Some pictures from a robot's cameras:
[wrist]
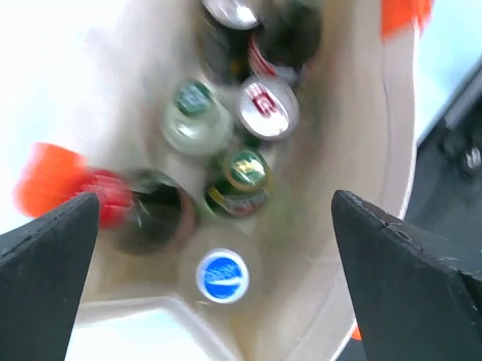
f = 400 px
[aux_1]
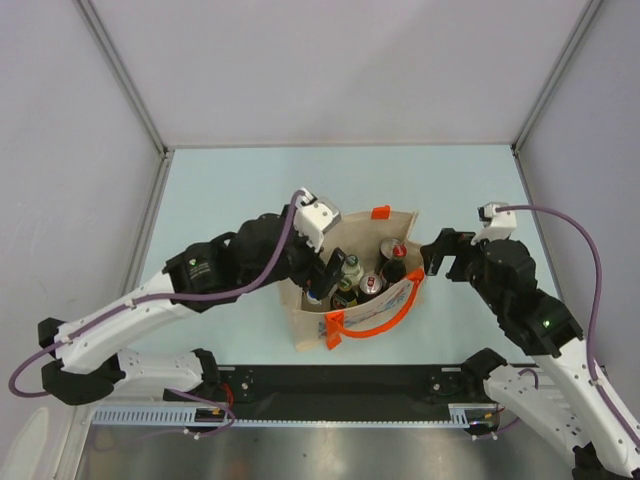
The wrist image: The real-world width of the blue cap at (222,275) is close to 3 cm.
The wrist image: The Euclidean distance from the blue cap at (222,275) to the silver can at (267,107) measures 15 cm.
